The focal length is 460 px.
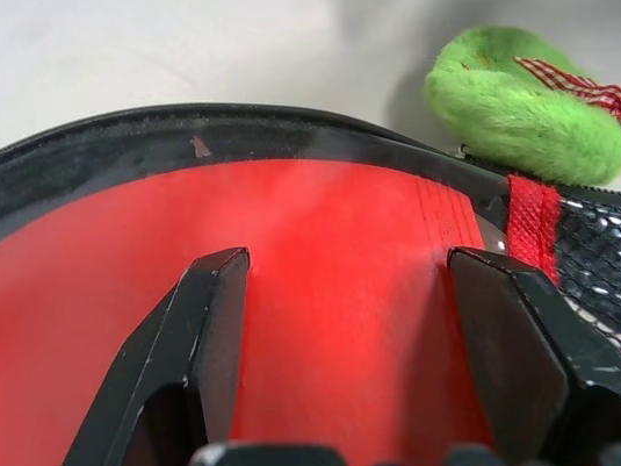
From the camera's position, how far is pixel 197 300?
0.07 metres

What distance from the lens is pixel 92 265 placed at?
0.11 m

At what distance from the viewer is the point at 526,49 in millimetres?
132

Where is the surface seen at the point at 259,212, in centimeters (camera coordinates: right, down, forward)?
(-1.3, -0.5, 11.7)

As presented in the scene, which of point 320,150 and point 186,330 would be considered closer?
point 186,330

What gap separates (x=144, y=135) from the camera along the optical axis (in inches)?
5.06

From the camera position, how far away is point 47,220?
11.9 centimetres

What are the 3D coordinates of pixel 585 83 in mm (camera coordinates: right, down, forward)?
(76, -41, 123)

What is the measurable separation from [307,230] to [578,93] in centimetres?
8.2

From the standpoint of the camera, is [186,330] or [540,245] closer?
[186,330]

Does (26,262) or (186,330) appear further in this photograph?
(26,262)

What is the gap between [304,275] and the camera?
107 millimetres

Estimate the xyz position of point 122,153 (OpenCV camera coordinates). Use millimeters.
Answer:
(-53, -22, 128)

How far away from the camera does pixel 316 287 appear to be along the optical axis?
0.11 m

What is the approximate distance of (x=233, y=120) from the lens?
129mm

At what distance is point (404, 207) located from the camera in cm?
11.6

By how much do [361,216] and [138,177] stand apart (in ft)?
0.20

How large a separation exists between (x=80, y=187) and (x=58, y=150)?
13 millimetres
